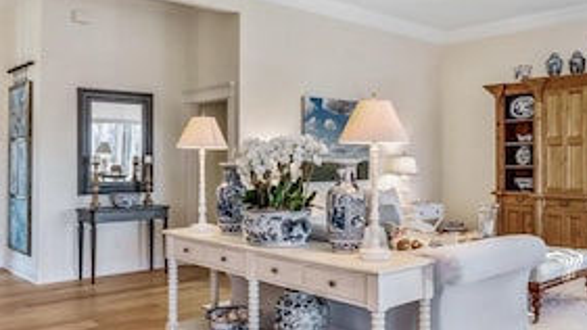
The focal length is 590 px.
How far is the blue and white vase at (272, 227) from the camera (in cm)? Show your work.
Opposite edges: (241, 227), (311, 227)
Real size ≈ 37.3 cm
Size in pixels = 311 - 241 = 70 px
Depth = focal length * real size / size in pixels = 590 * 37.3 / 70 = 314.4 cm
